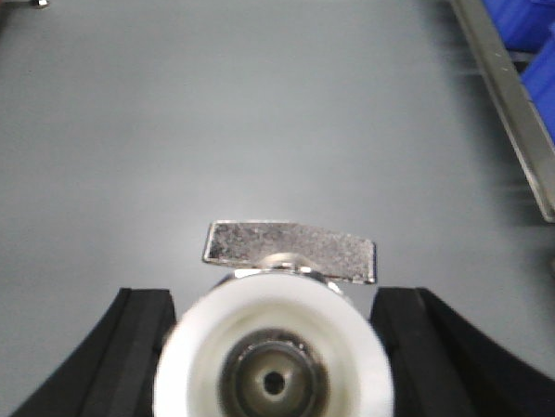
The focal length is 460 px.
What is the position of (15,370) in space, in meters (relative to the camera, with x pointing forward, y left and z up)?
(1.099, 0.621, -0.383)

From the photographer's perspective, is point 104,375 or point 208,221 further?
point 208,221

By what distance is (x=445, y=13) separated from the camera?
1.82 m

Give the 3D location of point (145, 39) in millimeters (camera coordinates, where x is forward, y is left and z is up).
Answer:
(1752, 508, 650)

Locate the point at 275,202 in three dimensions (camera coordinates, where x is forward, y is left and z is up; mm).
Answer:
(1358, 7, 17)

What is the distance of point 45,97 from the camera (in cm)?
157.5

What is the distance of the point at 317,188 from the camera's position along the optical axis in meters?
1.39

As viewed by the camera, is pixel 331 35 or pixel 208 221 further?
pixel 331 35

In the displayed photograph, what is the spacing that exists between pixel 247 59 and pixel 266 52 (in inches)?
3.29

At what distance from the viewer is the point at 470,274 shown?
1252 mm

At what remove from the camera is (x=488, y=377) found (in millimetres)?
82

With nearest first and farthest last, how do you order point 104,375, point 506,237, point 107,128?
point 104,375
point 506,237
point 107,128

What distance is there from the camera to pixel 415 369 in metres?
0.09

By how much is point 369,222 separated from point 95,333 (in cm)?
126.8

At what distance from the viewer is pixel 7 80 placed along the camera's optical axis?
1.62 m

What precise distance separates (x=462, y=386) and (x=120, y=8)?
2065mm

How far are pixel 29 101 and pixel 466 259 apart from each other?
148.5 centimetres

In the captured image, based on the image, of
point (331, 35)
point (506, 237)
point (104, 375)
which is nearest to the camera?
point (104, 375)

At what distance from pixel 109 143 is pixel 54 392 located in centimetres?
149.5

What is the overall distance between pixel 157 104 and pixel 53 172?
40.1 cm

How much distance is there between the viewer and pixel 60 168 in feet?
4.64

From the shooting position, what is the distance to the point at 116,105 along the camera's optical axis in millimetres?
1559

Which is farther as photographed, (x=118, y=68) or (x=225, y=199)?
(x=118, y=68)
